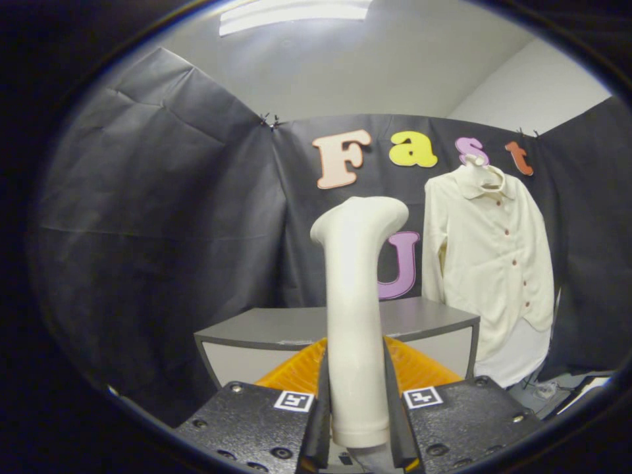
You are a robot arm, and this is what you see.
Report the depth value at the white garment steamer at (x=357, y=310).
12.9 centimeters.
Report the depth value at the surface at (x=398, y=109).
199.2 centimeters.
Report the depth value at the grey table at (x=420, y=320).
33.0 centimeters.
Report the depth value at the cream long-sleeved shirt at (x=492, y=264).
39.9 centimeters.
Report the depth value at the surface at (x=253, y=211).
74.6 centimeters.
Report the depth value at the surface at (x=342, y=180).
88.6 centimeters.
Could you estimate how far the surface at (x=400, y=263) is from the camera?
78.5 centimeters.
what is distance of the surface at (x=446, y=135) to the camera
86.9 centimeters.
